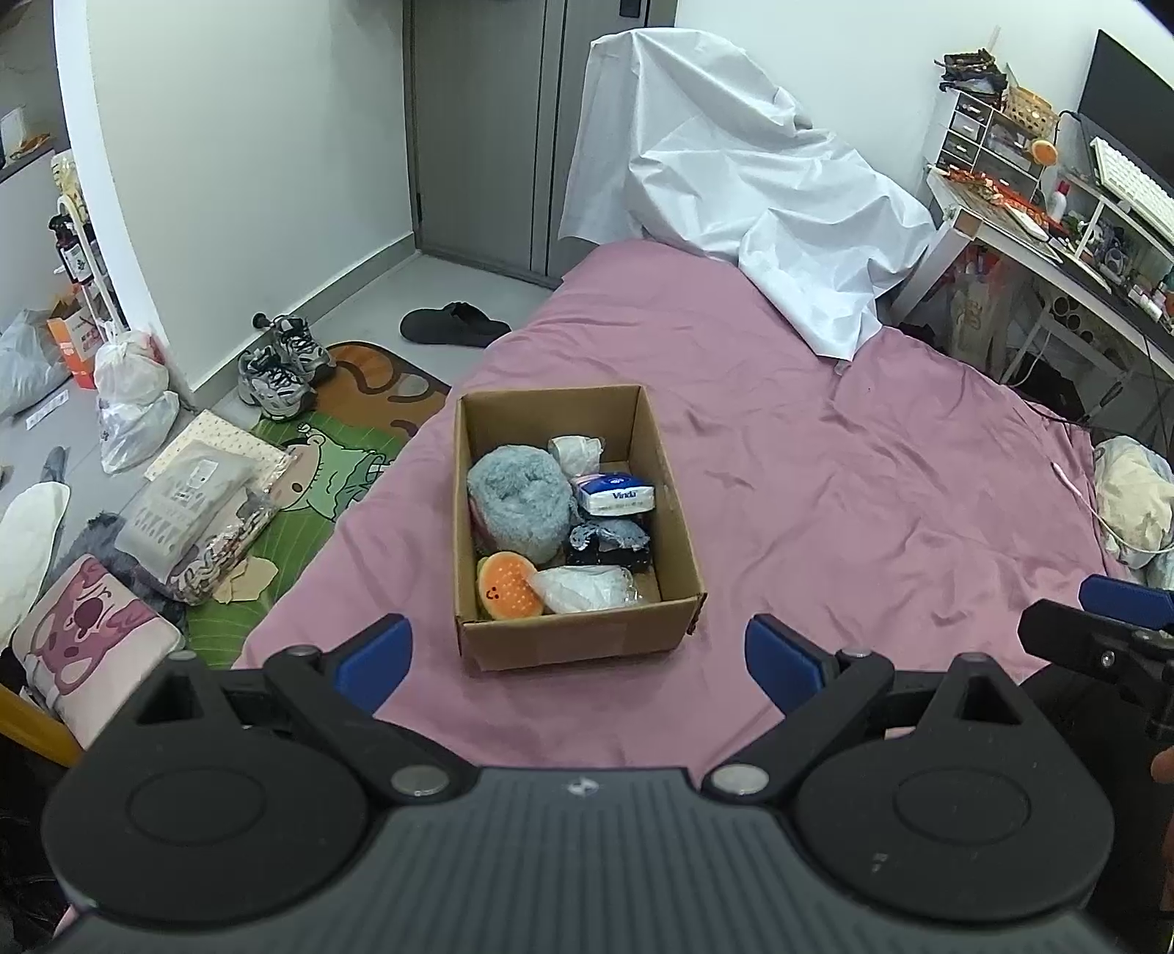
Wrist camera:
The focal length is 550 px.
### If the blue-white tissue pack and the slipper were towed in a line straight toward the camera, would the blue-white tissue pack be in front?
yes

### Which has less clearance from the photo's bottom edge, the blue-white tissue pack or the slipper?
the blue-white tissue pack

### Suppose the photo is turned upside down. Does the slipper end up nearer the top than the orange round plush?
no

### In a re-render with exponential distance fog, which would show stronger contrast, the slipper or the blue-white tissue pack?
the blue-white tissue pack

